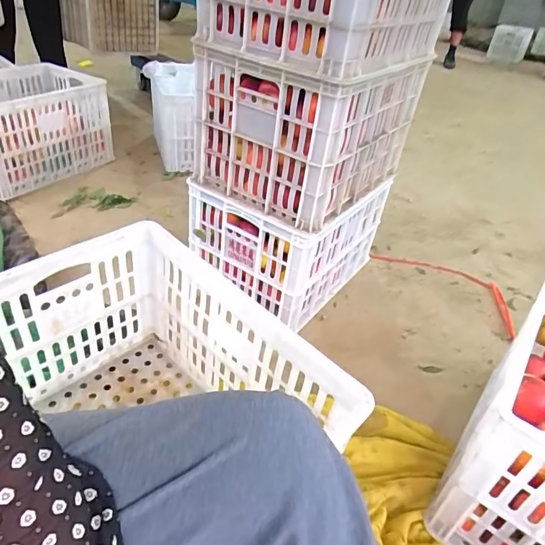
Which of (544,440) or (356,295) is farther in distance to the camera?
(356,295)

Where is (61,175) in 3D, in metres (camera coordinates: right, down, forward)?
(-0.757, -0.348, 1.564)

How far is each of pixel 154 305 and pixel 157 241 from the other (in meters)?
0.167

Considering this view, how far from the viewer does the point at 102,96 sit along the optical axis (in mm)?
1581

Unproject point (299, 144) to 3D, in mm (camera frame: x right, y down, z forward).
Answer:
(52, -243, 834)

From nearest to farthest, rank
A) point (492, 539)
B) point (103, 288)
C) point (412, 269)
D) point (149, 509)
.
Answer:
point (149, 509), point (492, 539), point (103, 288), point (412, 269)

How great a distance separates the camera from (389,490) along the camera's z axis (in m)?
0.718

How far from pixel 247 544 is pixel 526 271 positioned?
1.412 metres

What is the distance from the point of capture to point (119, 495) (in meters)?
0.309

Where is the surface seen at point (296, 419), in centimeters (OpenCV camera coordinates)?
(1.8, 11.3, 33.7)

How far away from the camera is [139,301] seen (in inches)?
34.67

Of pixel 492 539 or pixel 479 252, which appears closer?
pixel 492 539

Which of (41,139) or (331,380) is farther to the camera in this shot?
(41,139)

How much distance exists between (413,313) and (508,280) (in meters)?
0.418

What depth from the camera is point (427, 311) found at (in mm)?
1211

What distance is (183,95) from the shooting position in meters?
1.628

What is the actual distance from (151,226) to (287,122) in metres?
0.319

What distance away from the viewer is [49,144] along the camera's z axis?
1504mm

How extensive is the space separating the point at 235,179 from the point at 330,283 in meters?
0.408

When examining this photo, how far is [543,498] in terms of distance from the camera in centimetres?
56.9

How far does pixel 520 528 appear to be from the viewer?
60.8cm

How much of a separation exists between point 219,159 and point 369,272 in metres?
0.617

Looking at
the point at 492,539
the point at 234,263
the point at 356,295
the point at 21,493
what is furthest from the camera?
the point at 356,295
